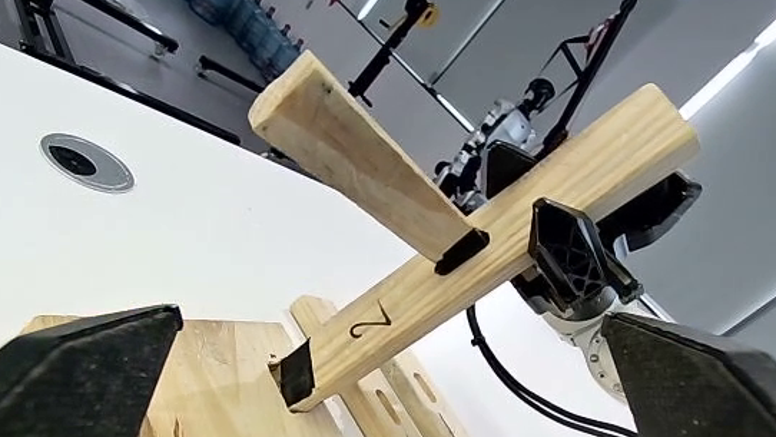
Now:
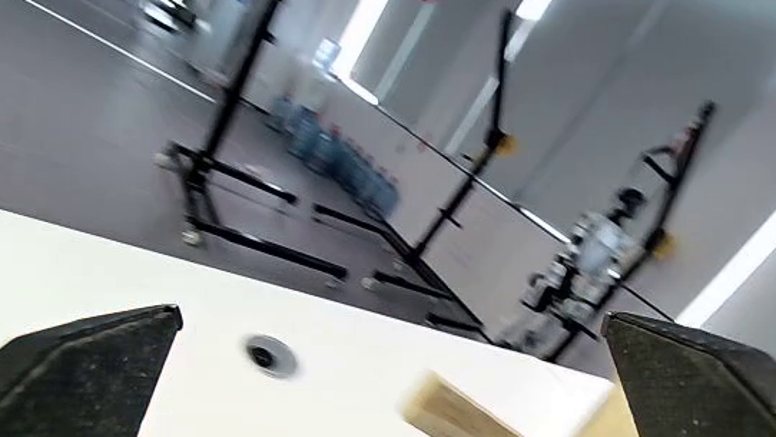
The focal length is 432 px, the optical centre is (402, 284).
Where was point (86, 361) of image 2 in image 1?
on the gripper
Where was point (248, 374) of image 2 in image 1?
[48, 176]
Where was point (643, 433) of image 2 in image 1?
on the gripper
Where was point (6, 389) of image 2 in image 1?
on the gripper
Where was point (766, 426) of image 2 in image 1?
on the gripper
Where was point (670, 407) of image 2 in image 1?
on the gripper
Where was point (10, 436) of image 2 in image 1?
on the gripper
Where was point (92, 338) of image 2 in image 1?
on the gripper
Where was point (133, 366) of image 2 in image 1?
on the gripper
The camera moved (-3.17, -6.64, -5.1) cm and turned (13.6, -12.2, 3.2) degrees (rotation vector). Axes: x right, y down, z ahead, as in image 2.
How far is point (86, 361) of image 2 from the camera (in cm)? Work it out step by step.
In image 1: it moves with the camera, so can't triangulate
Estimated depth ≈ 6.9 cm
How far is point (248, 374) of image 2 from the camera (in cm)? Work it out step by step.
In image 1: (48, 176)
Lens distortion: small
With the camera's turn undone = (48, 176) rotated by (-13.6, 12.2, -3.2) degrees = (185, 302)
Disparity in y = 302 - 374 = -72 px
Pixels from centre = 302 - 284 = 18 px
Depth = (focal length × move down - pixels from centre × move ahead) / disparity = (432 × (-6.64) - 18 × (-5.1)) / (-72) = (-2868.48 - (-91.8)) / (-72) = -2776.68 / (-72) = 38.6 cm
